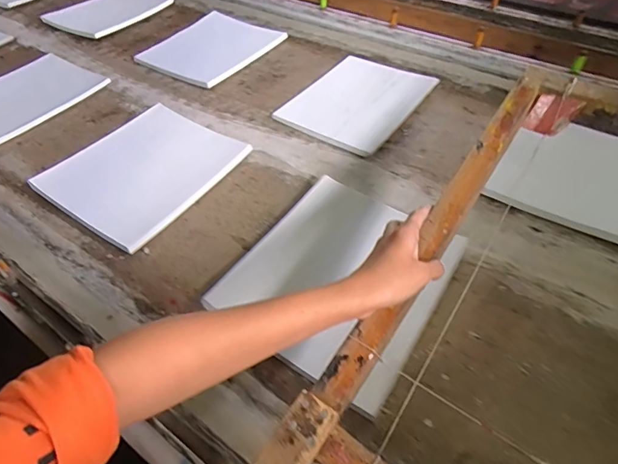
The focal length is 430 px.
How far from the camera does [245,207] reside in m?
0.65

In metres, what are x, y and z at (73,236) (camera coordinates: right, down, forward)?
(-0.343, 0.006, 0.615)

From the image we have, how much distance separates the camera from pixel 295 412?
33.2 centimetres

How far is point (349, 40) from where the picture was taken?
0.99m

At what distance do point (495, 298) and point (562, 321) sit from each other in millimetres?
77

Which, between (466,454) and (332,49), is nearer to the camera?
(466,454)

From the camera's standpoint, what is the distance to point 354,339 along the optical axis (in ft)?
1.23

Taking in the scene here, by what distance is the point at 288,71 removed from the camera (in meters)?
0.92

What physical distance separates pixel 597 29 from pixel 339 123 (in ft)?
2.53

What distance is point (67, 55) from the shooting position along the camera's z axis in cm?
96.6

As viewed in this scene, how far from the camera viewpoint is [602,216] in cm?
60.7

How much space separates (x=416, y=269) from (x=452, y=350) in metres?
0.19

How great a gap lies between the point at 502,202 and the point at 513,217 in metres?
0.03

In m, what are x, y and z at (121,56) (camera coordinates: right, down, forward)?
(-0.434, -0.406, 0.962)

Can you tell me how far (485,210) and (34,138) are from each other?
799 millimetres

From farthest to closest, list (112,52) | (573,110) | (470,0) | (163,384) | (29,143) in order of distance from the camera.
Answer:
(470,0) → (112,52) → (29,143) → (573,110) → (163,384)

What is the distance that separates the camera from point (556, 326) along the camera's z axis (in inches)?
20.55

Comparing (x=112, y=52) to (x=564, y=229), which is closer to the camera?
(x=564, y=229)

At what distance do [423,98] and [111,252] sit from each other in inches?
24.30

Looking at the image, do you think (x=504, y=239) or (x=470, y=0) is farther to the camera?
(x=470, y=0)

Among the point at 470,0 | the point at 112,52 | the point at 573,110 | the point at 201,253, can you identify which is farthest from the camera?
the point at 470,0

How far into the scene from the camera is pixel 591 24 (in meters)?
1.06

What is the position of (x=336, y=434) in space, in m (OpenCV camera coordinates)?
(0.020, 0.153, 0.335)
